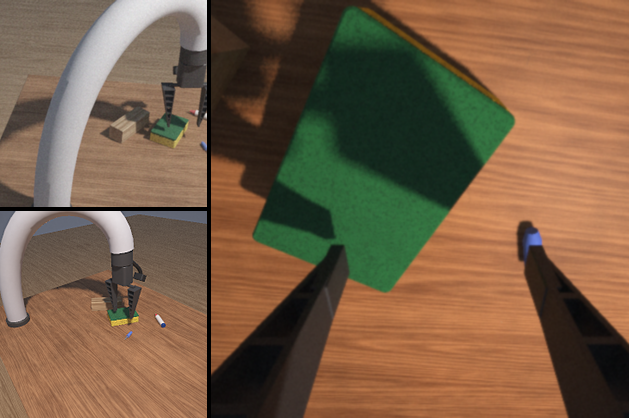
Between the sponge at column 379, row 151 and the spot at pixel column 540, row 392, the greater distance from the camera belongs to the spot at pixel column 540, row 392.
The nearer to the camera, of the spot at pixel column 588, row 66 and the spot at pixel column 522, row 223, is the spot at pixel column 588, row 66.
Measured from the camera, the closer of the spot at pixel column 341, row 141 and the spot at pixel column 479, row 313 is the spot at pixel column 341, row 141.
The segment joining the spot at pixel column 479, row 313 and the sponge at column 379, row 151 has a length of 14.2 cm.
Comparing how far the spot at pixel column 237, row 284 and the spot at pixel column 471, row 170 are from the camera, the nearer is the spot at pixel column 471, row 170.
